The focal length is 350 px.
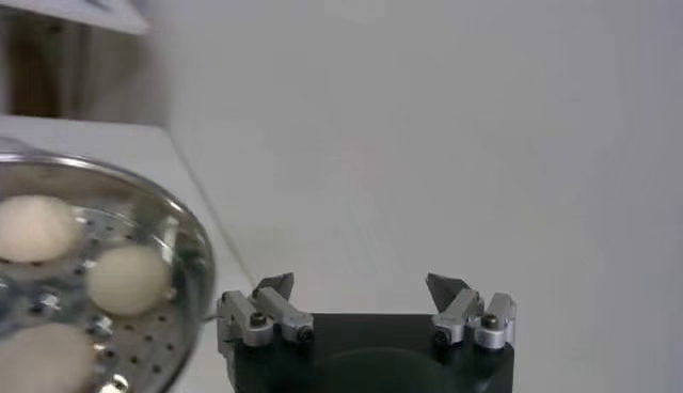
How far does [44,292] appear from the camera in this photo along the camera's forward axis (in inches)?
13.17

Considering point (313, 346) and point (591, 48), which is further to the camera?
point (591, 48)

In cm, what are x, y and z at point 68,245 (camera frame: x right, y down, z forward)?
(-28.9, 4.9, 36.2)

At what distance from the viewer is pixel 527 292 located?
33.0cm

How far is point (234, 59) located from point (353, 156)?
0.382m

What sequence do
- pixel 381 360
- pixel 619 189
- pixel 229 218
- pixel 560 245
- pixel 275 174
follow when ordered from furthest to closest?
1. pixel 229 218
2. pixel 275 174
3. pixel 560 245
4. pixel 619 189
5. pixel 381 360

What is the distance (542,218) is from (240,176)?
545 mm

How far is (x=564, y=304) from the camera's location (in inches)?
12.16

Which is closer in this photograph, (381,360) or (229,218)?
(381,360)

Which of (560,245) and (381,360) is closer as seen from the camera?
(381,360)

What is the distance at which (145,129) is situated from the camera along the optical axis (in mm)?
810

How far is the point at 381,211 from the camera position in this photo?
0.448 metres

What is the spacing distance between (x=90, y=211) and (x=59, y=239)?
2.20 inches

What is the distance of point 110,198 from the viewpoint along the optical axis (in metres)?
0.408

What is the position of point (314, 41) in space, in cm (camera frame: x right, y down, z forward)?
(-4.7, -23.4, 52.0)

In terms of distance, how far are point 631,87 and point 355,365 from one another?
300 millimetres

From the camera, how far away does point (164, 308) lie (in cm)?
35.9

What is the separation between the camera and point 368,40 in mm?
447

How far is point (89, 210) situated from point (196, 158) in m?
0.433

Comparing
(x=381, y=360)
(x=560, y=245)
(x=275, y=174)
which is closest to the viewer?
(x=381, y=360)

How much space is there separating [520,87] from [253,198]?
49.3 cm

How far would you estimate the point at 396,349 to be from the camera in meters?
0.139

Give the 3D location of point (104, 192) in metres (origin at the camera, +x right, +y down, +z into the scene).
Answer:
(-0.281, -0.006, 0.403)
